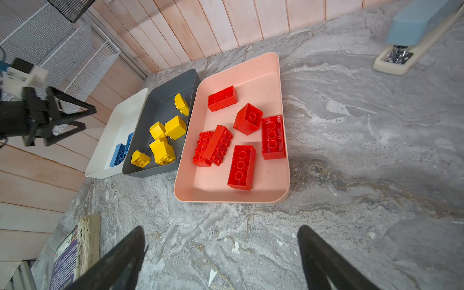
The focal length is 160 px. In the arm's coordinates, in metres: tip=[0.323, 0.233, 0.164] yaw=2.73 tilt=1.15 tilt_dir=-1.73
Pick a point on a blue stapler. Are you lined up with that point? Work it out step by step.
Blue stapler: pixel (409, 24)
Where the gripper would land if lowered vertically: (277, 249)
Offset right in the image ~ 0.208 m
Offset up in the image ~ 0.196 m
Image right, in the arm's axes = (cos(yaw), sin(yaw)) = (cos(2.73), sin(2.73)) = (-0.916, 0.400)
Image up, in the arm's axes = (-sin(yaw), cos(yaw)) = (-0.400, -0.916)
Move = offset right * image right + offset up * image up = 0.208 * (-0.916, 0.400) + 0.196 * (-0.400, -0.916) = (-0.269, -0.096) m
New position = tip + move = (0.323, 0.233) + (-0.269, -0.096) = (0.054, 0.137) m
Length of the move = sqrt((-0.269)**2 + (-0.096)**2) = 0.286 m
Lined up (within 0.02 m)? 0.286 >= 0.02, so no
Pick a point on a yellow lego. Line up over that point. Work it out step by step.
Yellow lego: pixel (176, 127)
Where the gripper would land if lowered vertically: (277, 249)
Offset right in the image ~ -0.171 m
Offset up in the image ~ 0.227 m
Image right, in the arm's axes = (cos(yaw), sin(yaw)) = (cos(2.73), sin(2.73)) = (-0.916, 0.400)
Image up, in the arm's axes = (-sin(yaw), cos(yaw)) = (-0.400, -0.916)
Move = offset right * image right + offset up * image up = -0.171 * (-0.916, 0.400) + 0.227 * (-0.400, -0.916) = (0.066, -0.276) m
New position = tip + move = (0.323, 0.233) + (0.066, -0.276) = (0.389, -0.043) m
Length of the move = sqrt(0.066**2 + (-0.276)**2) = 0.284 m
Lined up already (within 0.02 m)? 0.284 >= 0.02, so no
